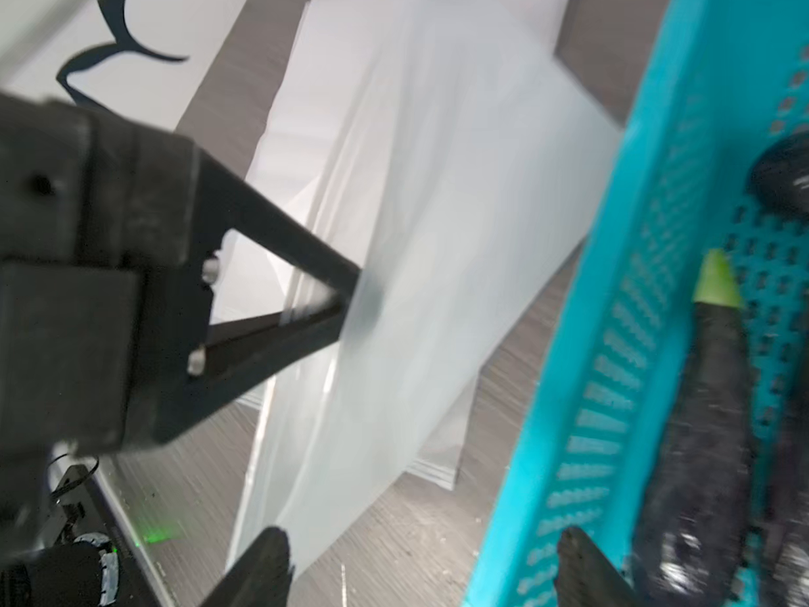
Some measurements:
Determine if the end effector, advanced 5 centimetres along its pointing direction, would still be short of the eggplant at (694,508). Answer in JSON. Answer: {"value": true}
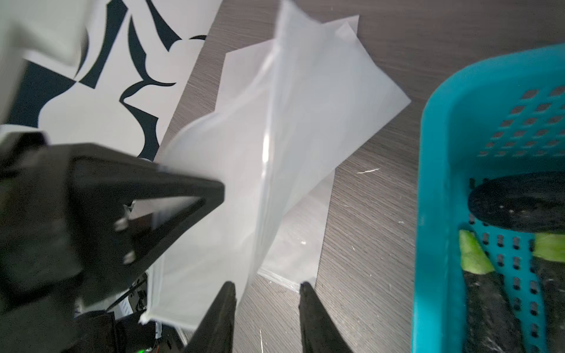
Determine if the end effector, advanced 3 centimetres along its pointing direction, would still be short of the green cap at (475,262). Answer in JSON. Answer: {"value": true}
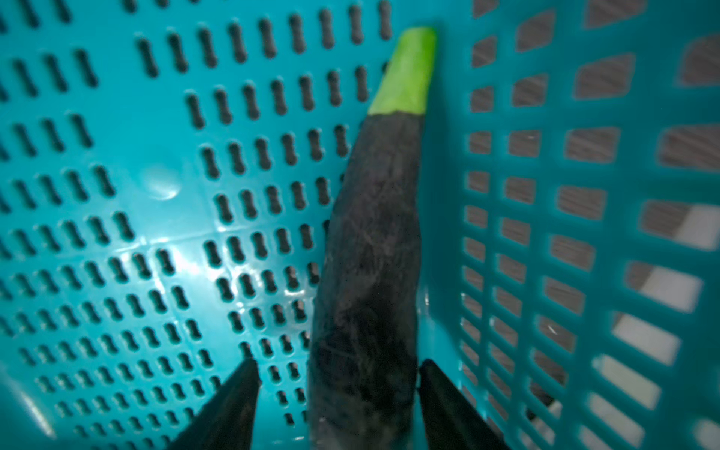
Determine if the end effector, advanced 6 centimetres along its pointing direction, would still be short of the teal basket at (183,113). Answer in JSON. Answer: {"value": false}
